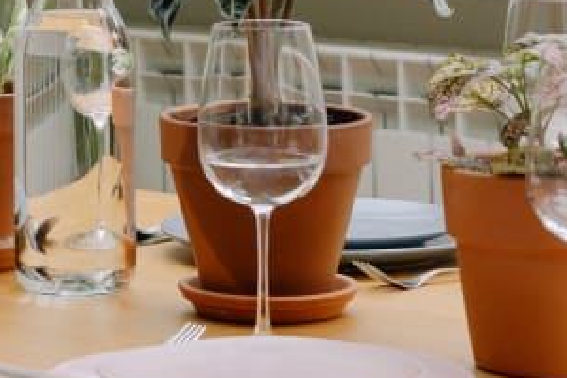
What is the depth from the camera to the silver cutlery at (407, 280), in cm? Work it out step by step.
Edges: (350, 264), (458, 272)
Physical span across the line of sight ~ 8.5 cm
Span in the image = sqrt((458 - 350)**2 + (272 - 264)**2) = 108 px
Focal length ~ 2890 px
Depth = focal length * physical span / span in the image = 2890 * 8.5 / 108 = 227.5 cm
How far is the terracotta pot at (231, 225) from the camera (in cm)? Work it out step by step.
Edges: (161, 158), (372, 158)
Physical span across the line of sight ~ 15.8 cm
Span in the image = 372 - 161 = 211 px
Depth = focal length * physical span / span in the image = 2890 * 15.8 / 211 = 216.4 cm
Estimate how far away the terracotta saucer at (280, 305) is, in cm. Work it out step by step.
Edges: (181, 294), (357, 293)
Physical span across the line of sight ~ 13.1 cm
Span in the image = sqrt((357 - 181)**2 + (294 - 293)**2) = 176 px
Depth = focal length * physical span / span in the image = 2890 * 13.1 / 176 = 215.1 cm
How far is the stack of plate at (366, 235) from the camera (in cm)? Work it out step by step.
Edges: (162, 231), (447, 233)
Physical span across the line of sight ~ 23.3 cm
Span in the image = sqrt((447 - 162)**2 + (233 - 231)**2) = 285 px
Depth = focal length * physical span / span in the image = 2890 * 23.3 / 285 = 236.3 cm
